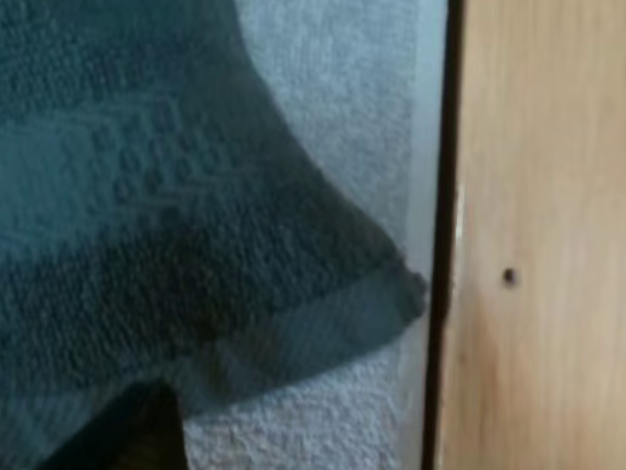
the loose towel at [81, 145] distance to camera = 7.1 inches
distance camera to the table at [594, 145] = 7.9 inches
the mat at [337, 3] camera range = 7.6 inches
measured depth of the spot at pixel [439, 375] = 7.7 inches
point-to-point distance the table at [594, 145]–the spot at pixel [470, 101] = 1.3 inches
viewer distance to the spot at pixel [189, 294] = 7.3 inches
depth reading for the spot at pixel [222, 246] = 7.3 inches
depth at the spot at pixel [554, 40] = 7.9 inches
